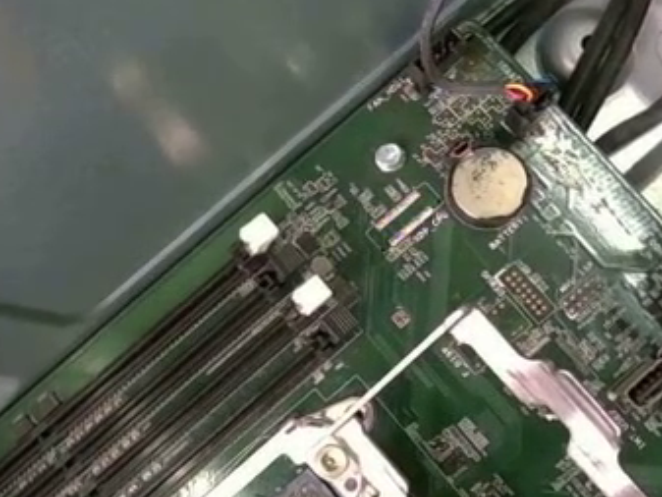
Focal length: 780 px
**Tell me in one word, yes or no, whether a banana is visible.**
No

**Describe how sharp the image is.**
The image is somewhat soft and blurry, with fine details hard to make out.

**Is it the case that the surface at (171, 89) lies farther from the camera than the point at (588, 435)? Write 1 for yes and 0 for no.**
0

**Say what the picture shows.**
A green circuit board with a round coin-cell battery, dark memory slots with white latches, a metal bracket and some cables, beside a grey surface.

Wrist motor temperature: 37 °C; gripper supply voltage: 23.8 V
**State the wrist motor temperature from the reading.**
37 °C

